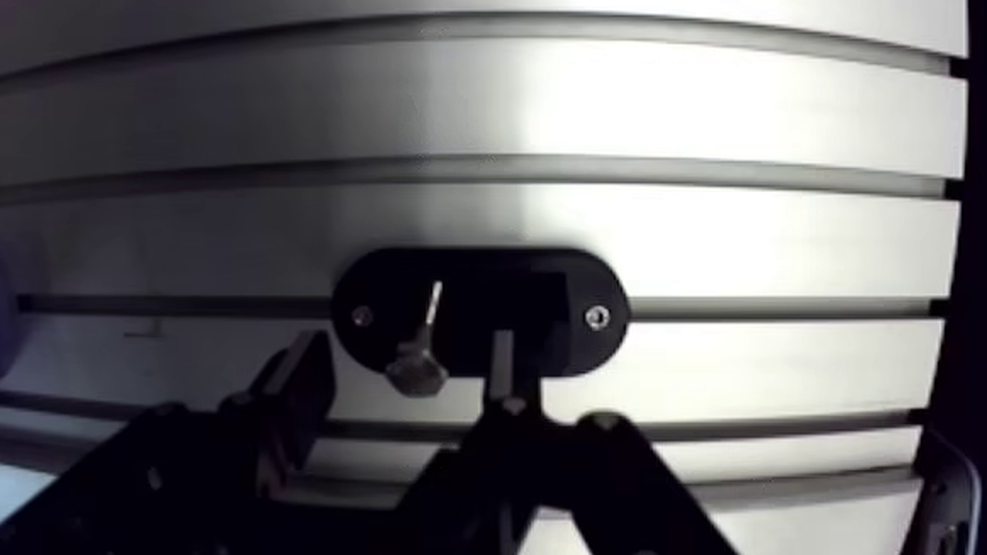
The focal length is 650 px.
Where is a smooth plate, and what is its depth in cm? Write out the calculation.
Pixel: (485, 97)
Endpoints: (462, 39), (463, 155)
Size in pixels = √((463 − 462)² + (155 − 39)²) = 116 px
Actual size ≈ 4.0 cm
Distance from the camera = focal length × actual size / size in pixels = 650 × 4.0 / 116 = 22.4 cm
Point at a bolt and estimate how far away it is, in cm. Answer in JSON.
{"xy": [596, 314], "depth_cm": 22.1}
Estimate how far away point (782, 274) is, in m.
0.228
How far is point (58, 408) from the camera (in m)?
0.251
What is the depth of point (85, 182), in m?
0.224
